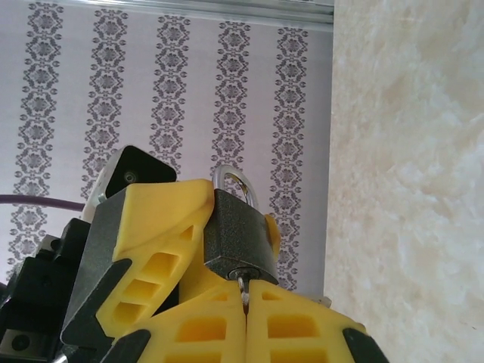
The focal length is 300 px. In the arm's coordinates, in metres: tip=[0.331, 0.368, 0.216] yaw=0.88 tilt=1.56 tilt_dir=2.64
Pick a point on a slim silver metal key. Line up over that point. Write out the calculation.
Slim silver metal key: pixel (242, 290)
Going straight down, the gripper lands: right of the picture
Error right in the picture ≈ 0.011 m (measured in the arm's xy plane; from this camera angle, the point appears left of the landing spot)
Error up in the picture ≈ -0.005 m
Picture right, in the arm's axes = (cos(yaw), sin(yaw)) = (cos(0.88), sin(0.88)) = (0.637, 0.771)
Picture up, in the arm's axes = (-sin(yaw), cos(yaw)) = (-0.771, 0.637)
Move = error right × picture right + error up × picture up = 0.011 × (0.637, 0.771) + (-0.005) × (-0.771, 0.637) = (0.011, 0.005) m
Goal = tip + move = (0.331, 0.368) + (0.011, 0.005) = (0.342, 0.373) m
Length of the move = √(0.011² + 0.005²) = 0.012 m
Lined up before moving (within 0.02 m)? 0.012 < 0.02, so yes
